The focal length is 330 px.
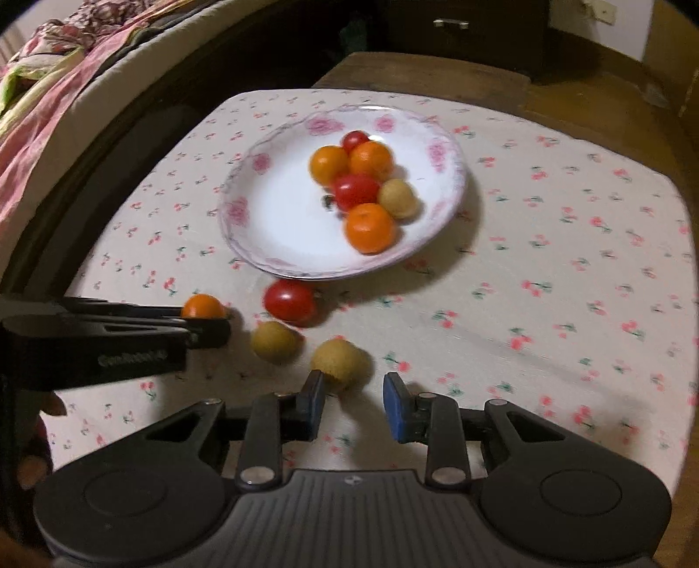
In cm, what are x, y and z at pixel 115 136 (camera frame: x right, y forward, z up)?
(-31.2, 30.3, 22.0)

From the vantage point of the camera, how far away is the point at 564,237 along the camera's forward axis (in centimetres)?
20.2

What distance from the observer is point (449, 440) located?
0.071 m

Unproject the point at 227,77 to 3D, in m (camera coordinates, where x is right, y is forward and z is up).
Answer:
(-0.214, 0.428, 0.387)

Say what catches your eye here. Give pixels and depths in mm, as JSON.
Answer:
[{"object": "tan round fruit", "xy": [341, 360], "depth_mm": 177}]

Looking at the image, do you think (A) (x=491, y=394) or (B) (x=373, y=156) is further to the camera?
(B) (x=373, y=156)

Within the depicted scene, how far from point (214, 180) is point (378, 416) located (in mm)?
275

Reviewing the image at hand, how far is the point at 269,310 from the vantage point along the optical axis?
20.4 centimetres

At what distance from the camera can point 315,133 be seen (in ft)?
0.889

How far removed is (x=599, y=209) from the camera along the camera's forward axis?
8.02 inches

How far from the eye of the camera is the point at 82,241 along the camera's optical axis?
297 millimetres

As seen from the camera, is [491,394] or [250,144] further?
[250,144]

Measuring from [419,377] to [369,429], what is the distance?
0.042 metres

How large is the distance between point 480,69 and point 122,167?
502 mm

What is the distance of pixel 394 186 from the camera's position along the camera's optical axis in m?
0.207

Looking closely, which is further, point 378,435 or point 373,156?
point 373,156

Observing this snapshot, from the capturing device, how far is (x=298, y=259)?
222mm

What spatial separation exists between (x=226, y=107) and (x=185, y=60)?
4.93 inches
